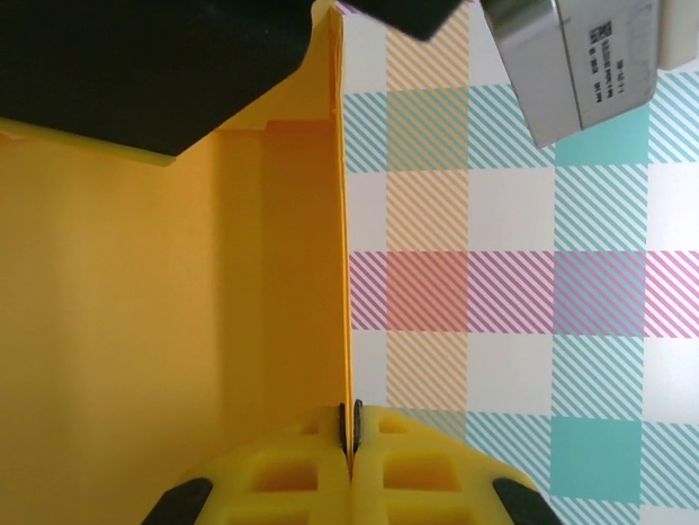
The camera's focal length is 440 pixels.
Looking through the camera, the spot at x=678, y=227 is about 439 millimetres away.
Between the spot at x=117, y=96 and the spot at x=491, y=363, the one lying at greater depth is the spot at x=491, y=363.
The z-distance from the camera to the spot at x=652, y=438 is 452 millimetres.
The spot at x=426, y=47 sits 473 millimetres from the camera.
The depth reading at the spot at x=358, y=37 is 485 millimetres.
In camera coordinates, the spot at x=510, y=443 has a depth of 478 millimetres.
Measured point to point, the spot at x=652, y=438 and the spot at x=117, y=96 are 556 millimetres apart.
